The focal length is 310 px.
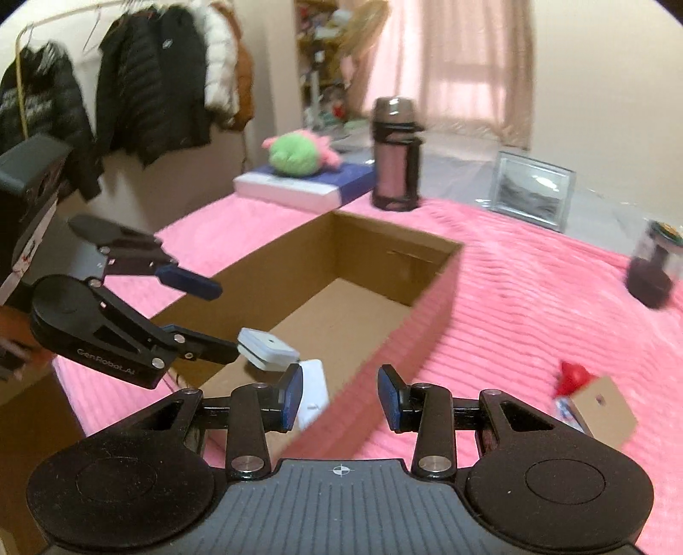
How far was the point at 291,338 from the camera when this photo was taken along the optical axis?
0.439m

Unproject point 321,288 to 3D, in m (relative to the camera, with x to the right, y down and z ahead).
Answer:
(-0.026, -0.010, 0.522)

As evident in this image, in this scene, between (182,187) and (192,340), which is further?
(182,187)

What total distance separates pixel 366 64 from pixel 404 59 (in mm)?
306

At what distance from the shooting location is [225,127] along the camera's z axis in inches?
48.07

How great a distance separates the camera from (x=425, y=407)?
0.082 meters

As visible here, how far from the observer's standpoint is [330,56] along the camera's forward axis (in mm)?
1575

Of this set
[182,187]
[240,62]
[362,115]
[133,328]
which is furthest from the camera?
[362,115]

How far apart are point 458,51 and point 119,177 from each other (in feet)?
6.931

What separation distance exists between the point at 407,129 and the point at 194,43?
3.240 ft

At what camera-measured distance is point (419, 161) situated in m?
0.710

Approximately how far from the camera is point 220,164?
164.6 cm

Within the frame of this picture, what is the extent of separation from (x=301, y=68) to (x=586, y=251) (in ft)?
6.425

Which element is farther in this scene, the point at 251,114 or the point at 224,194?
the point at 224,194

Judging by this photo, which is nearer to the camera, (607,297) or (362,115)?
(607,297)

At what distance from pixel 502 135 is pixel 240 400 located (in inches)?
83.60

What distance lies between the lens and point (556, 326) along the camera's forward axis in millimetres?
397

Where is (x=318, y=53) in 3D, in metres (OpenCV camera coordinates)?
(-0.110, -1.409, 1.481)

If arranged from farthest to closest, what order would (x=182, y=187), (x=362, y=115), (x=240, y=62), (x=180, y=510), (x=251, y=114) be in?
(x=362, y=115), (x=182, y=187), (x=251, y=114), (x=240, y=62), (x=180, y=510)

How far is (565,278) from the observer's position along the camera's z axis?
19.16 inches

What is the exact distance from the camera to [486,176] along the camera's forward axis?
0.946m

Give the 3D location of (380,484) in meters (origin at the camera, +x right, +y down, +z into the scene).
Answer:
(0.008, 0.035, 0.052)

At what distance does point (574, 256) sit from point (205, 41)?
145.8 cm
